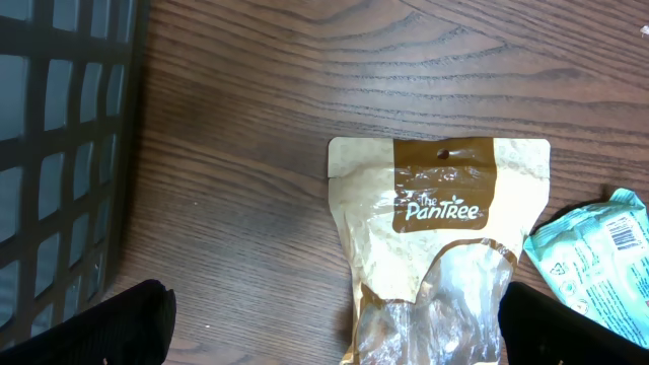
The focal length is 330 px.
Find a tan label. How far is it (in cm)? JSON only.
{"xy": [444, 168], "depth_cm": 21.5}
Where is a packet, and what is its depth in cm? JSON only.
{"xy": [438, 202], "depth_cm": 21.7}
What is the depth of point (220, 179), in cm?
23.1
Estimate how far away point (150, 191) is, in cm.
23.2
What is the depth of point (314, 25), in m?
0.205
